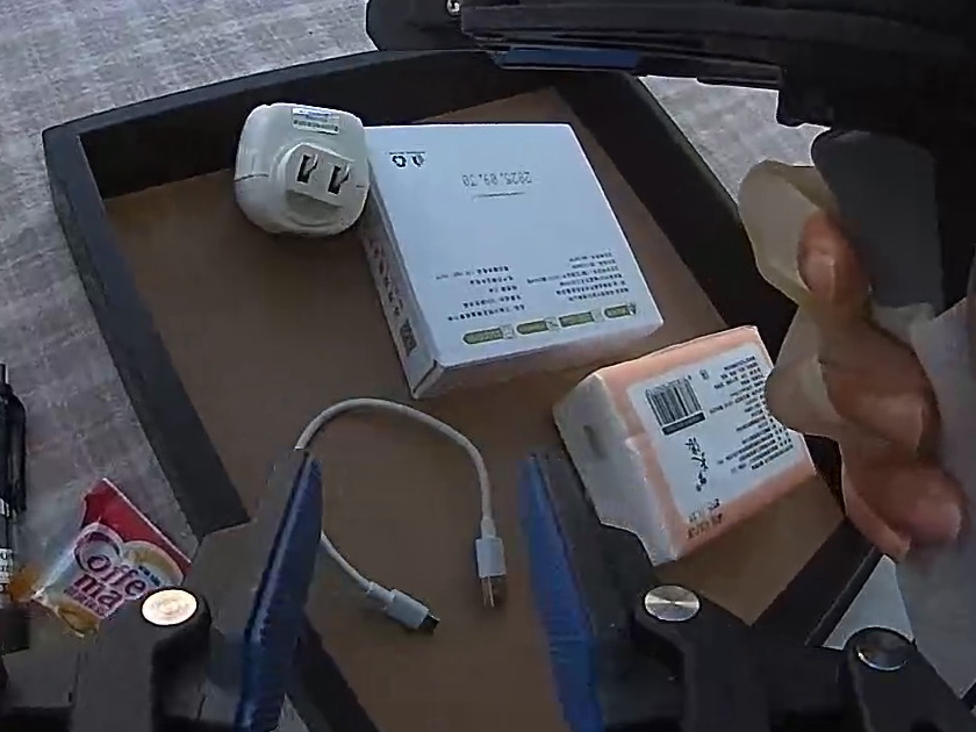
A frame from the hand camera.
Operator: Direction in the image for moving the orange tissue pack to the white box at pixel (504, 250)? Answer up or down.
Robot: Up
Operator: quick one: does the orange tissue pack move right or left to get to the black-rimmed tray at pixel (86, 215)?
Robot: Left
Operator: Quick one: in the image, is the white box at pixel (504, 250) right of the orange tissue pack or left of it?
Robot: Left
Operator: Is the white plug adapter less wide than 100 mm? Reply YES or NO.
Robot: YES
